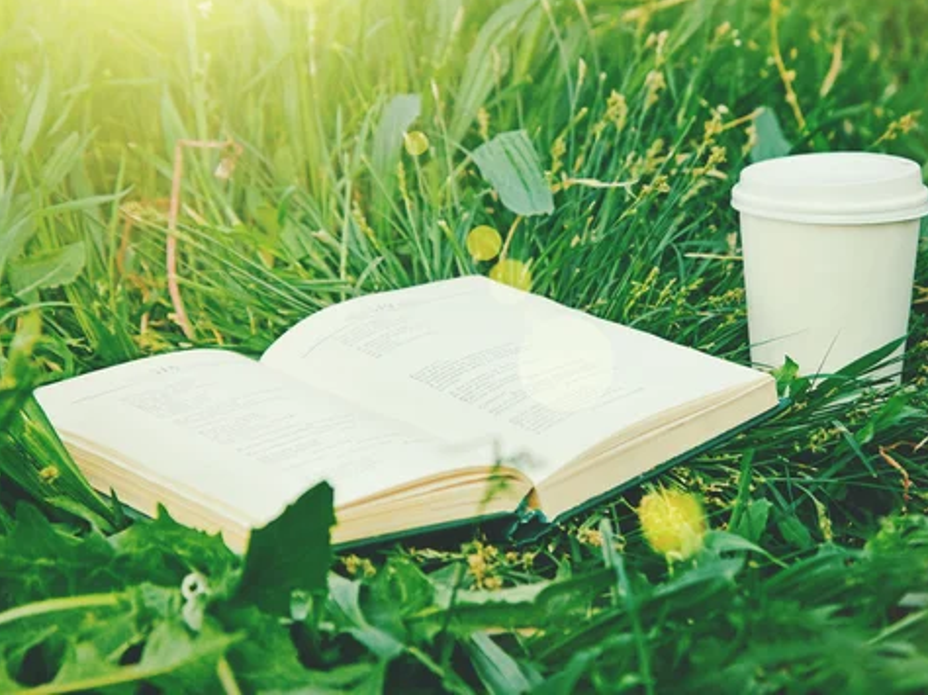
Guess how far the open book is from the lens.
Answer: 31.8 inches.
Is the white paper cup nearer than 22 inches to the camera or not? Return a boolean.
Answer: false
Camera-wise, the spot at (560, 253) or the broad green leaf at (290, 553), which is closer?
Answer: The broad green leaf at (290, 553), it seems.
